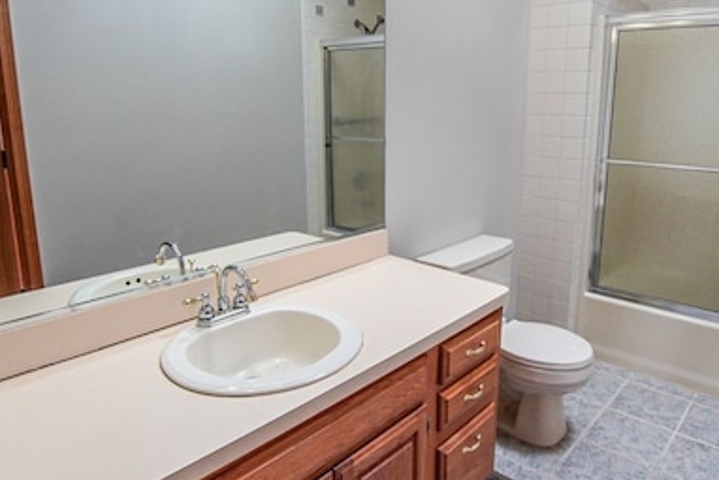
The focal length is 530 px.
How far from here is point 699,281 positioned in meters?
2.46

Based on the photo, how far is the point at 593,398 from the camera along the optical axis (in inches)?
92.9

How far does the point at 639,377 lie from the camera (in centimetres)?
251

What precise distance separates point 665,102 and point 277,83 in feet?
6.21

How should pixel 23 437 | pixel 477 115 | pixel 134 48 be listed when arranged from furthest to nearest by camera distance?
pixel 477 115 > pixel 134 48 > pixel 23 437

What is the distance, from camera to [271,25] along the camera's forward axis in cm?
150

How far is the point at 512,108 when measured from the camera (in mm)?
2466

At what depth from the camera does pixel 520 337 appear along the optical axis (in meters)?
2.08

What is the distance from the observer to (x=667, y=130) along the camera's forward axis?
94.1 inches

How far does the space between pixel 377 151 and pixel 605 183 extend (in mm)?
1416

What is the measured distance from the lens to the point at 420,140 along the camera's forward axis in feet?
6.50

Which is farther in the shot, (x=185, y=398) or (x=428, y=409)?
(x=428, y=409)

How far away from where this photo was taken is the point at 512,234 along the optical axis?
2.67 meters

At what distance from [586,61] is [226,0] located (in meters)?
1.71

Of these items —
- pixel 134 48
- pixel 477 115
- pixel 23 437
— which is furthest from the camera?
pixel 477 115

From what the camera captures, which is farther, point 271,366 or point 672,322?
point 672,322

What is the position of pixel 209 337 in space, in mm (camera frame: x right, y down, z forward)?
(-350, 230, 1339)

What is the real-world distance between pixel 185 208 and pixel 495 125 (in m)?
1.50

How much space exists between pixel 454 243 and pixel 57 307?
148cm

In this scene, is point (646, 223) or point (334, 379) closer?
point (334, 379)

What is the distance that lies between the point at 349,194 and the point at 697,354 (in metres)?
1.81

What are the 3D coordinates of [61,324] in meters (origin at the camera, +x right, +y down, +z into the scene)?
(-0.62, 0.17, 1.21)

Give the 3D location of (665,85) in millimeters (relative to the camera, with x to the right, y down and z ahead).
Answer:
(1458, -735, 2352)
